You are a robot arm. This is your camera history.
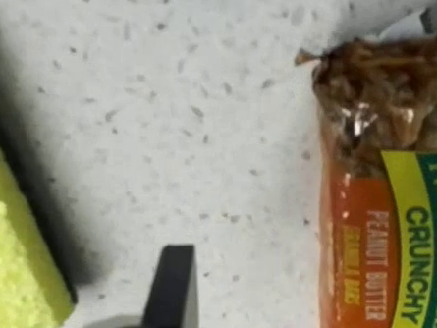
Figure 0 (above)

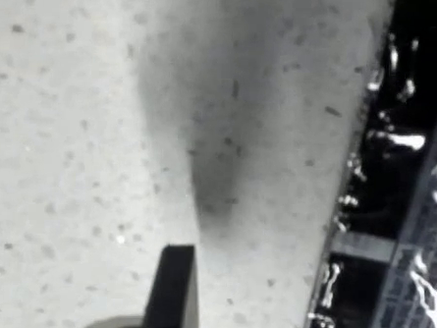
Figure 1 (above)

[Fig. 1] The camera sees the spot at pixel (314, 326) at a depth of 6.6 inches.
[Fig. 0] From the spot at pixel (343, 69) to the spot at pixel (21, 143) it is 3.7 inches.
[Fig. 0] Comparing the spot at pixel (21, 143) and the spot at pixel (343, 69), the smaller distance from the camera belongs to the spot at pixel (343, 69).
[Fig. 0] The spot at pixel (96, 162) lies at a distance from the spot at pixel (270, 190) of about 1.9 inches.
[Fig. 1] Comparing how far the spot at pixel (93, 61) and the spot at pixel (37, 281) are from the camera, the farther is the spot at pixel (37, 281).
